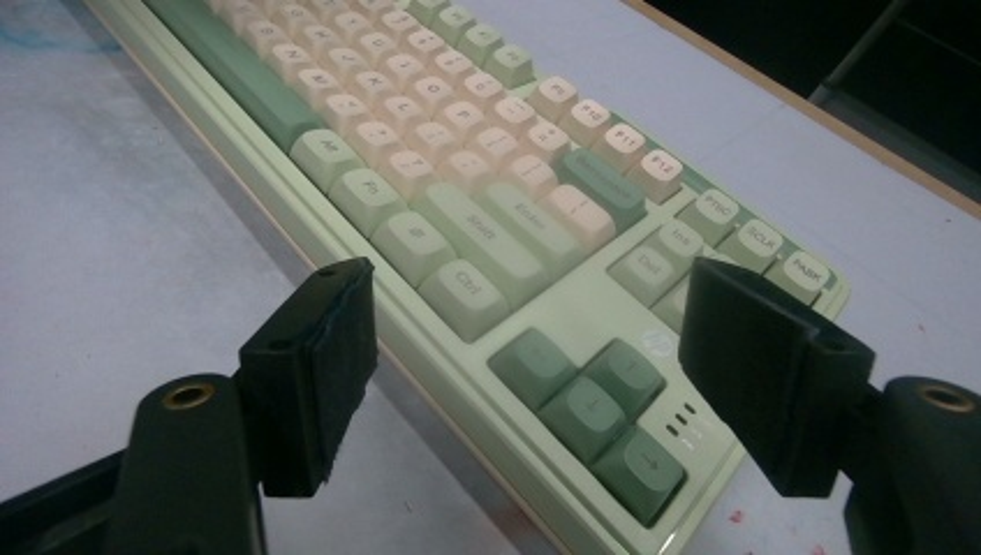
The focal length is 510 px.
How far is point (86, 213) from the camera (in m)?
0.162
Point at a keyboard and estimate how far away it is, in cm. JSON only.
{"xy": [426, 156], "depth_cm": 18.3}
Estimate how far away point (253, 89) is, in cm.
18.0
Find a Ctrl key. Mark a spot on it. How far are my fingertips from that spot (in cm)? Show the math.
Where the fingertips would meet: pixel (529, 306), depth ≈ 11.2 cm
Ctrl key: pixel (459, 292), depth ≈ 14.4 cm
Ahead = object depth - fingertip depth = 14.4 - 11.2 = 3.2 cm
Right of the fingertips ≈ -1.7 cm
Down from the fingertips ≈ -0.2 cm
Straight-line distance = √(ahead² + right² + down²) = √(3.2² + (-1.7)² + (-0.2)²) = 3.6 cm
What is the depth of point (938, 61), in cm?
122.2
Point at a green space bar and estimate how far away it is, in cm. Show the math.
Pixel: (267, 98)
Edge pixels: (216, 80), (250, 48)
Apparent size = √((250 - 216)² + (80 - 48)²) = 47 px
True size ≈ 1.8 cm
Distance from the camera = focal length × true size / apparent size = 510 × 1.8 / 47 = 19.5 cm
